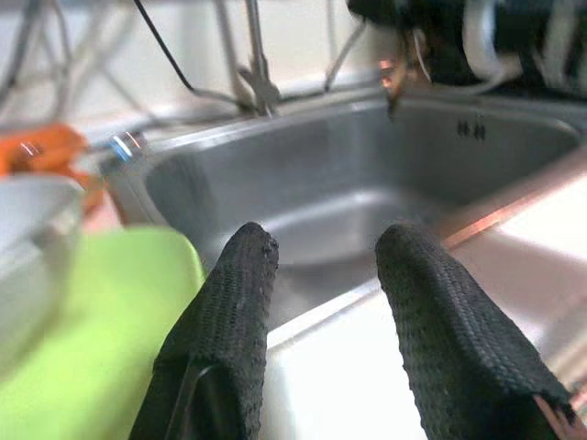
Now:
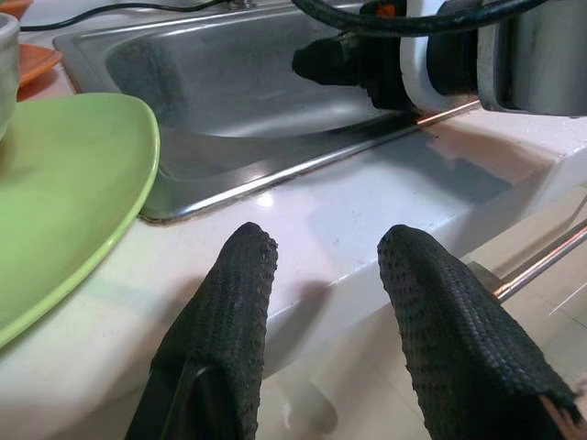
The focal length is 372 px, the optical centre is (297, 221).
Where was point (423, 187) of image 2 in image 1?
hidden
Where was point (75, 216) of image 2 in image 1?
[126, 374]
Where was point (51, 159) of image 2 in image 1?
[102, 303]
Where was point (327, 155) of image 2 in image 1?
[361, 283]
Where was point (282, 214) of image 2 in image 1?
[323, 357]
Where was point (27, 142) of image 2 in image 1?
[80, 284]
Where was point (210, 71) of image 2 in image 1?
[237, 175]
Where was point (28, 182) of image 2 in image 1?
[81, 332]
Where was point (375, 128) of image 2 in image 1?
hidden
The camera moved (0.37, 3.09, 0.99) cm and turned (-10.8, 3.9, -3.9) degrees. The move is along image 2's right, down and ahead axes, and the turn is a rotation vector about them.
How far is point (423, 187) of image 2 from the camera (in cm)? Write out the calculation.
Match in image 1: hidden, so can't triangulate
Estimated depth ≈ 17.7 cm
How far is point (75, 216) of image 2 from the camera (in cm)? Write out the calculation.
Match in image 1: (126, 374)
Lens distortion: small
Corrected for the turn = (126, 374) rotated by (10.8, -3.9, 3.9) degrees = (97, 289)
Disparity in y = 289 − 216 = 73 px
Pixels from centre = 289 − 221 = 68 px
Depth = (focal length × move down − pixels from centre × move ahead) / disparity = (372 × 3.09 − 68 × 0.99) / 73 = (1149.48 − 67.32) / 73 = 1082.16 / 73 = 14.8 cm
